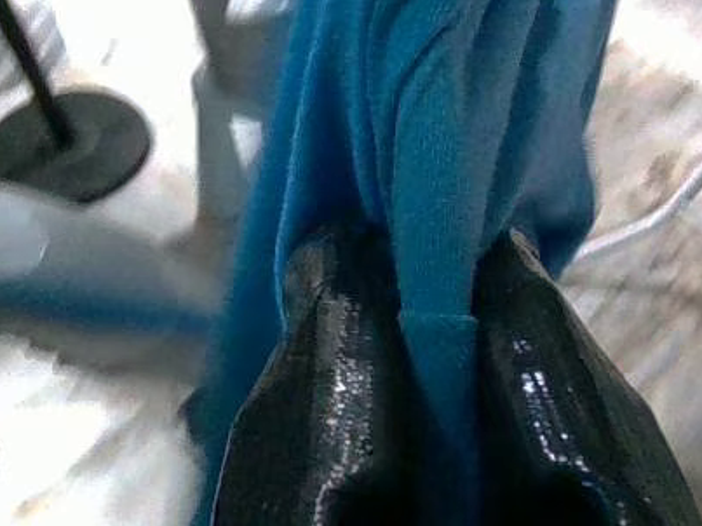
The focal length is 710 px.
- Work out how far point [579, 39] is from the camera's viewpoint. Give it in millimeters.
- 107 mm.
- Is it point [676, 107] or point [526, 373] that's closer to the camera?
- Point [526, 373].
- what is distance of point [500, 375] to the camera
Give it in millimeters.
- 61 mm.
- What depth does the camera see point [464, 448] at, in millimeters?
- 64 mm.
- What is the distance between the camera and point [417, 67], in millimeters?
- 75 mm.
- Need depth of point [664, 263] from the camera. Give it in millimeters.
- 1087 mm.
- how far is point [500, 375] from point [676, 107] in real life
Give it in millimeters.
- 1400 mm.
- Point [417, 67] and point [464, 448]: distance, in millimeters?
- 40 mm.
